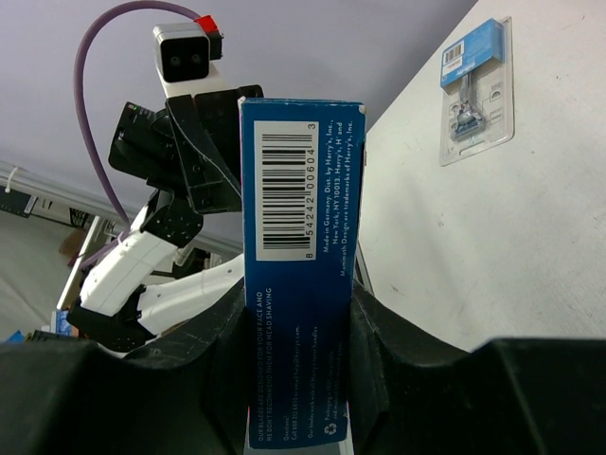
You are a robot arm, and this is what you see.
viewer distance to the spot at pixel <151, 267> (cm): 49.5
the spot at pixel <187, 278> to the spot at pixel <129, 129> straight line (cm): 26.9
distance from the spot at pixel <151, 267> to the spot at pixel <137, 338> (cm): 14.3
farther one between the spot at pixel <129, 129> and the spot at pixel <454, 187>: spot at pixel <454, 187>
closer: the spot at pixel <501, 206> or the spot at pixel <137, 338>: spot at pixel <501, 206>
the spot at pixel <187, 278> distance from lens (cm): 57.0
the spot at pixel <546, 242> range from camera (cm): 35.8
